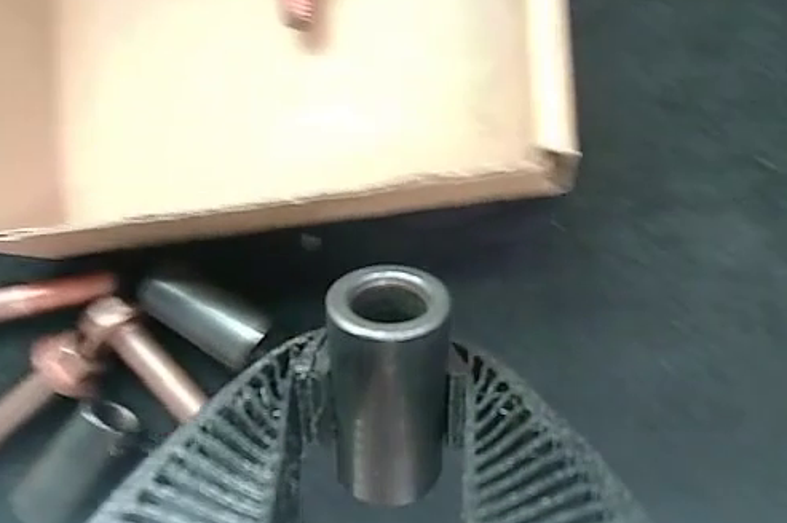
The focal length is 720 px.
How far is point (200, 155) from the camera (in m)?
0.206
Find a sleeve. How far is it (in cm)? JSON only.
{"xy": [388, 405], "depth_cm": 11.2}
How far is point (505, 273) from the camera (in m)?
0.190
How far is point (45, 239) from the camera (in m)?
0.181
